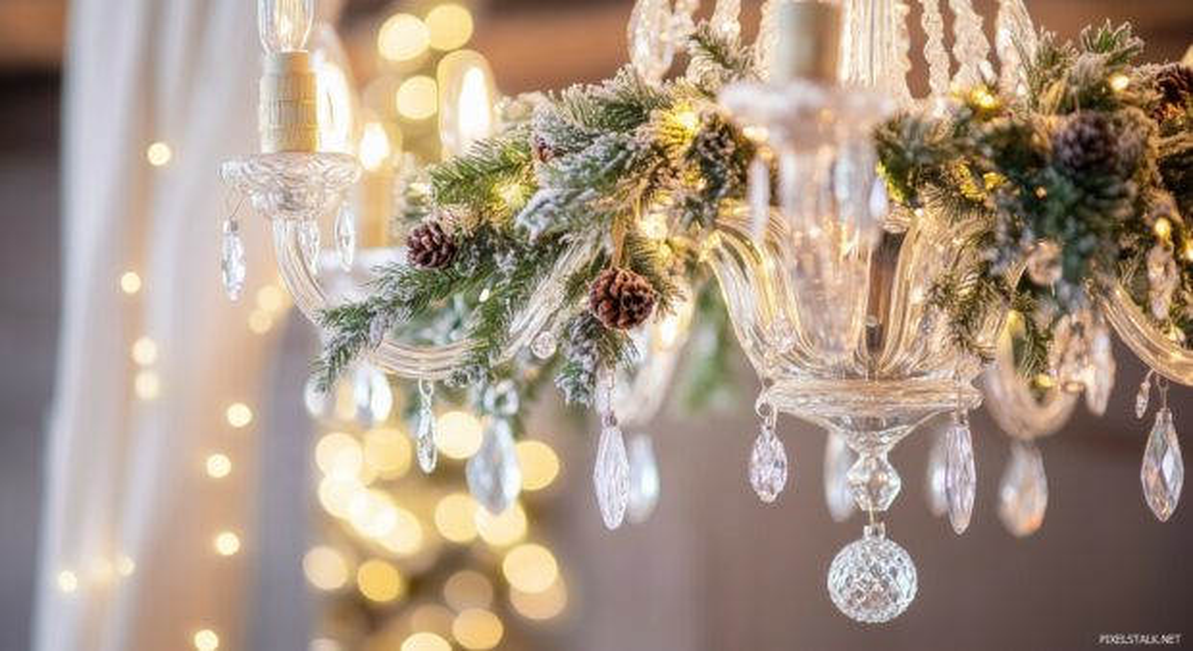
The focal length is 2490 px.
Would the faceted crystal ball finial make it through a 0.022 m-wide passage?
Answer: no
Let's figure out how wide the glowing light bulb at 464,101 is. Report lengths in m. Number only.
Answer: 0.03
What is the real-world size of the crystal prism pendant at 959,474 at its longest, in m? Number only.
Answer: 0.05
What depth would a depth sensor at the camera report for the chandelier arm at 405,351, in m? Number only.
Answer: 1.17
